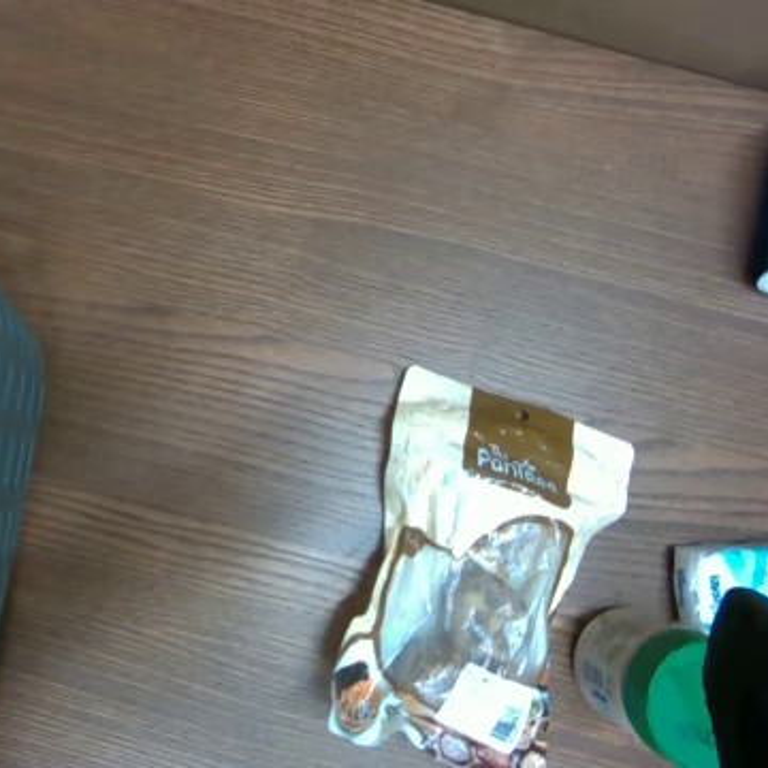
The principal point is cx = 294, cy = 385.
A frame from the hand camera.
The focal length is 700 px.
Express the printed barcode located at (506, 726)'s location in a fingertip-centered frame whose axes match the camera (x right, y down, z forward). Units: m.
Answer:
(0.121, 0.158, 0.292)
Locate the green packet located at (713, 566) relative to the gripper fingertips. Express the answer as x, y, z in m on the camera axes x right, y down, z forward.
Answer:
(0.251, 0.074, 0.314)
